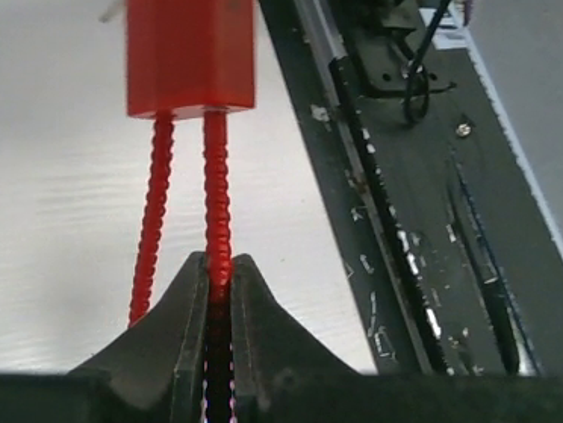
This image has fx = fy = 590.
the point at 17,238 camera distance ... 10.1 inches
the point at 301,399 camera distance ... 1.3 inches
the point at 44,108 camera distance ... 11.2 inches
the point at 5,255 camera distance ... 9.9 inches
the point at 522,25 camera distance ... 19.2 inches
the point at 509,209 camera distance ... 15.6 inches
